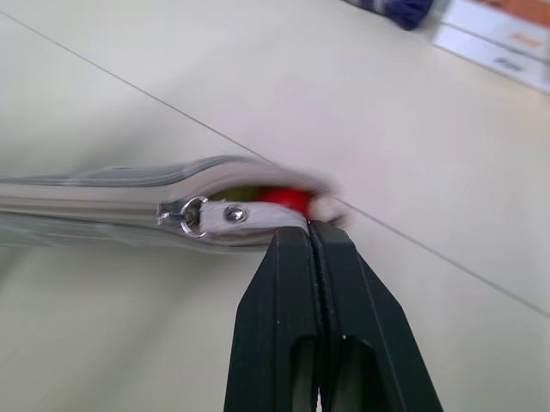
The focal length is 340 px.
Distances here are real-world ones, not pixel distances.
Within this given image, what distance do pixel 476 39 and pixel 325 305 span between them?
18.84 inches

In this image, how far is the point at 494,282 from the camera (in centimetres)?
24.1

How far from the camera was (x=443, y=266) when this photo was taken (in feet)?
0.803

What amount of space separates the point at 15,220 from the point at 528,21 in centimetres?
51.0

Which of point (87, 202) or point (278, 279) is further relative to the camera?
point (87, 202)

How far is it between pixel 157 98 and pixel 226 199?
0.830 ft

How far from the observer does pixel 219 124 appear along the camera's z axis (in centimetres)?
30.8

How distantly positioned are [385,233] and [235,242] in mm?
183

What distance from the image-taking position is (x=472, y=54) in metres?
0.422

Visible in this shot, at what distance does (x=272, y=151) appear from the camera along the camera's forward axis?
29.6 cm

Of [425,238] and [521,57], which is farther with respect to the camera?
[521,57]

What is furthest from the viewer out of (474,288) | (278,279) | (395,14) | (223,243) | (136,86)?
(395,14)

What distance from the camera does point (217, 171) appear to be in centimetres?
10.9

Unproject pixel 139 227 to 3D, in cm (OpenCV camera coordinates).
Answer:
(-4.2, 0.7, 10.9)

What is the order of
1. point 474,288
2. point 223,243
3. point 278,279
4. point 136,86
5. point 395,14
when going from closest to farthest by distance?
point 278,279 < point 223,243 < point 474,288 < point 136,86 < point 395,14

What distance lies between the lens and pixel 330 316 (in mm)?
61

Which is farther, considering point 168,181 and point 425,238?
point 425,238

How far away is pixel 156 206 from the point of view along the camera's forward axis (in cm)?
10.5

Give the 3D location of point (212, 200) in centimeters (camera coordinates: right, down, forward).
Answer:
(-1.8, -0.1, 10.5)

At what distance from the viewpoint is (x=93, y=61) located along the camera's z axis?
342mm

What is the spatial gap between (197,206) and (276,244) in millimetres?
37

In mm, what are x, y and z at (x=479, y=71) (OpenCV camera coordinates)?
(260, -166, 417)
